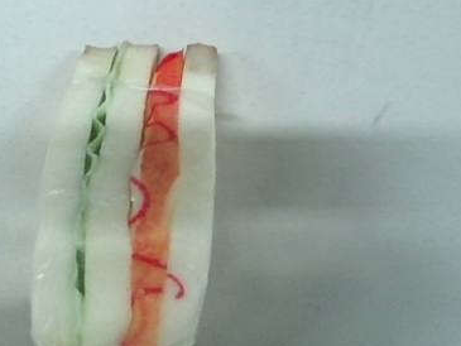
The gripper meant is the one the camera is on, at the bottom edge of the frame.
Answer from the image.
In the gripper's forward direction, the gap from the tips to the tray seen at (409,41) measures 32 mm.
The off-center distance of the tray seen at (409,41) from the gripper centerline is 104 mm to the right.
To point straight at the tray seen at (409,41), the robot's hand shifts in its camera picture up.
